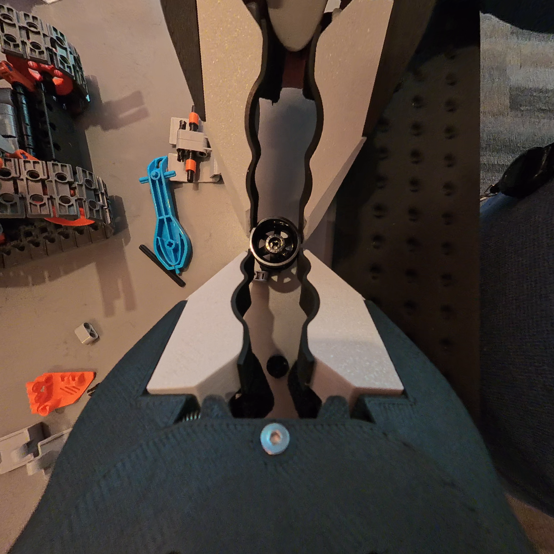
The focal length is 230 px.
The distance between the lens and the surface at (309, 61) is 90 millimeters.
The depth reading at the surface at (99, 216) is 161 millimeters.
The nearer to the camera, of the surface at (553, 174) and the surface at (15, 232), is the surface at (553, 174).
